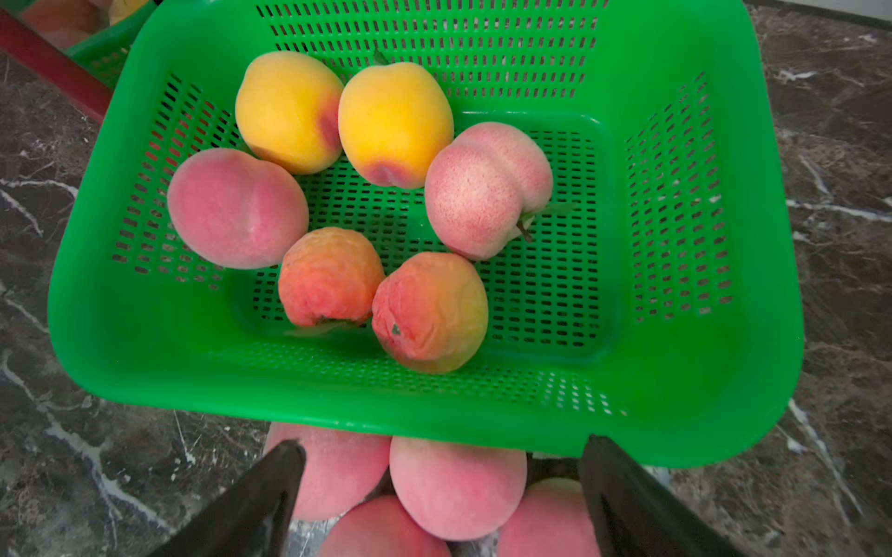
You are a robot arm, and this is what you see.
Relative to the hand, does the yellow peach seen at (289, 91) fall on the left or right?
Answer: Left
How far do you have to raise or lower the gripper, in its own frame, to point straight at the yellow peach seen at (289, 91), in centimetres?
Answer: Up by 10cm
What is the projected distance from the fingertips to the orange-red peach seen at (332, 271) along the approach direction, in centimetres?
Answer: Approximately 11cm
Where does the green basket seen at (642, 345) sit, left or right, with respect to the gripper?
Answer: Right
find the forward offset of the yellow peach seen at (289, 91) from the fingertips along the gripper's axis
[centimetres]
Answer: Approximately 18cm
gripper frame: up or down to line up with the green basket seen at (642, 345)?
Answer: Down
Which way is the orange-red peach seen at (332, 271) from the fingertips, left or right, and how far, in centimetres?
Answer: Left by 7cm
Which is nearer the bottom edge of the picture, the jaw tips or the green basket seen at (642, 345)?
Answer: The jaw tips
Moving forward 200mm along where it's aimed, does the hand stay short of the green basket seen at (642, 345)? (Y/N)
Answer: N
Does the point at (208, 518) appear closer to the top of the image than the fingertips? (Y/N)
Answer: N
